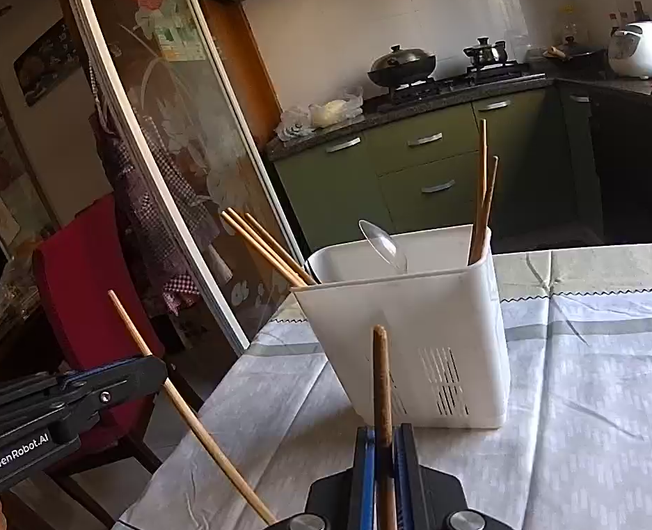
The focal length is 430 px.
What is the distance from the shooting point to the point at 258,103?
200.6cm

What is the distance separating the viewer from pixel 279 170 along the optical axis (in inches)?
72.33

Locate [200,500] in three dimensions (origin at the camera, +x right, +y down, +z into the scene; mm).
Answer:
(-130, 224, 363)

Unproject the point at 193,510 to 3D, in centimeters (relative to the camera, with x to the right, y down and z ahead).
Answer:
(-13.7, 23.0, 35.5)

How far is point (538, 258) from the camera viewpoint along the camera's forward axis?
51.0cm

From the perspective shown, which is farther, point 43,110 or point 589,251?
point 43,110

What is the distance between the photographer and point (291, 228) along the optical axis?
1.898m

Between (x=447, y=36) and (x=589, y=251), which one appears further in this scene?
(x=447, y=36)

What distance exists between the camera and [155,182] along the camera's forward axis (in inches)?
37.41

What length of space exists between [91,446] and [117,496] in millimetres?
572

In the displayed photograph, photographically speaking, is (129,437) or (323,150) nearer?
(129,437)

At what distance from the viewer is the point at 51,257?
2.823 feet

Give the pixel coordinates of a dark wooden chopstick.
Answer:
(383, 388)

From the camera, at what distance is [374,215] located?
6.240ft

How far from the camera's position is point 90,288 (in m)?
1.039

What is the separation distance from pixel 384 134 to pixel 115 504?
186.6cm

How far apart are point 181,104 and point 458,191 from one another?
119.6 cm

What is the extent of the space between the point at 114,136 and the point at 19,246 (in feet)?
3.902
